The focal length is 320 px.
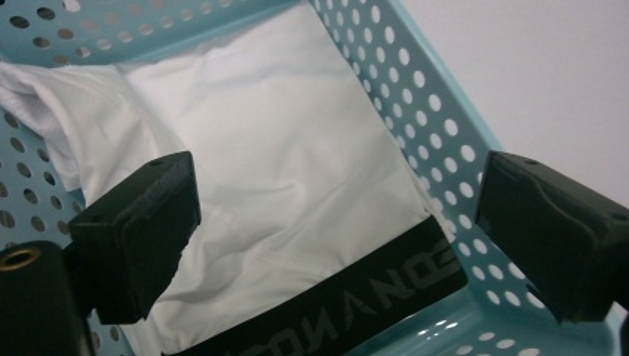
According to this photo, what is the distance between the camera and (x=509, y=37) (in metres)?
0.266

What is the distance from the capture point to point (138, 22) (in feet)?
0.698

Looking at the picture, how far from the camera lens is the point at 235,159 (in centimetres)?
21.8

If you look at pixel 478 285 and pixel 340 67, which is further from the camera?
pixel 340 67

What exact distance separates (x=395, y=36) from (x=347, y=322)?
0.540 feet

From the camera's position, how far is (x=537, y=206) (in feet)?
0.246

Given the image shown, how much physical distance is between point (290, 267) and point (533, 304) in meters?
0.129

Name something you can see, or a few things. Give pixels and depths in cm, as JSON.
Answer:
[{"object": "black lettered waistband", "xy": [359, 297], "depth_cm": 19.5}]

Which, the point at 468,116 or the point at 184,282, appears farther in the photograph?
the point at 184,282

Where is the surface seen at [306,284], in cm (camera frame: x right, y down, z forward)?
(-0.5, 6.4, 19.6)

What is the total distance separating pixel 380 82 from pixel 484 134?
0.082m

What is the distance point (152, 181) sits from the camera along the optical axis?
7.3 centimetres

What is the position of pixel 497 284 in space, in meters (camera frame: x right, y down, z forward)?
(0.099, 0.057, 0.173)

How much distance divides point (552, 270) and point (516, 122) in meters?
0.208

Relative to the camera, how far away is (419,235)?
0.205 metres

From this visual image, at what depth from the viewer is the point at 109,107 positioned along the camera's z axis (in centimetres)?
20.7

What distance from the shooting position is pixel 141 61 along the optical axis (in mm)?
235

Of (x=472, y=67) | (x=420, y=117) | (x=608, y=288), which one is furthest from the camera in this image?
(x=472, y=67)
